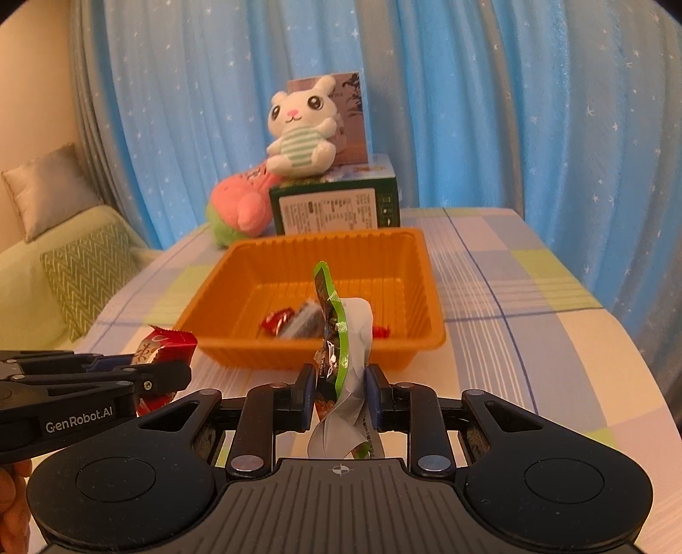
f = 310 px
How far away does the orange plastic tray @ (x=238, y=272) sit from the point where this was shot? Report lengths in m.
0.437 m from the camera.

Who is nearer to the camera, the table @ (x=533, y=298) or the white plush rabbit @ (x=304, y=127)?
Pretty sure it's the table.

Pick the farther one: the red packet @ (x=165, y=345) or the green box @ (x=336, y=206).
That's the green box.

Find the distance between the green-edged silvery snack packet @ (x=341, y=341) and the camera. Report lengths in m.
0.136 m, roughly.

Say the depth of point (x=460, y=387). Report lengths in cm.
Somewhere near 28.2 cm.

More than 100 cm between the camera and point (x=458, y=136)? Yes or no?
No.

